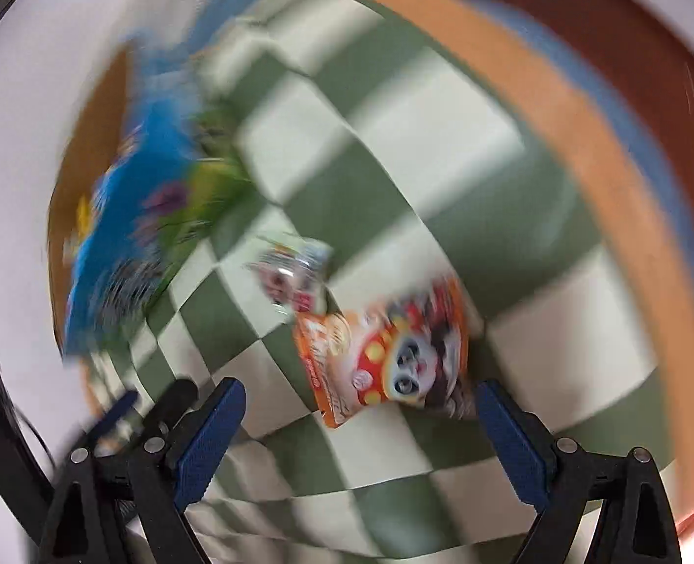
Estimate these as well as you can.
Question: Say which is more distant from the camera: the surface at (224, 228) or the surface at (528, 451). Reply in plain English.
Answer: Of the surface at (224, 228) and the surface at (528, 451), the more distant from the viewpoint is the surface at (224, 228).

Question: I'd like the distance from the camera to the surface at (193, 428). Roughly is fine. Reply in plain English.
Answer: The camera sees the surface at (193, 428) at a depth of 8 cm.

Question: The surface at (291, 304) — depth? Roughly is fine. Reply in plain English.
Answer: Looking through the camera, the surface at (291, 304) is about 21 cm away.

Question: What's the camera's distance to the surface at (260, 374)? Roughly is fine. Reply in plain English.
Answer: The surface at (260, 374) sits 24 cm from the camera.

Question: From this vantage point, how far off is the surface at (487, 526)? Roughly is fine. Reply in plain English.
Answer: Measured from the camera, the surface at (487, 526) is 15 cm away.

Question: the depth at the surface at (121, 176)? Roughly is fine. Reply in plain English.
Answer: The depth of the surface at (121, 176) is 13 cm.

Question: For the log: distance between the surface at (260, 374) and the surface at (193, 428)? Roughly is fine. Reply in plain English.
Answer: Going straight from the surface at (260, 374) to the surface at (193, 428) covers 17 cm.

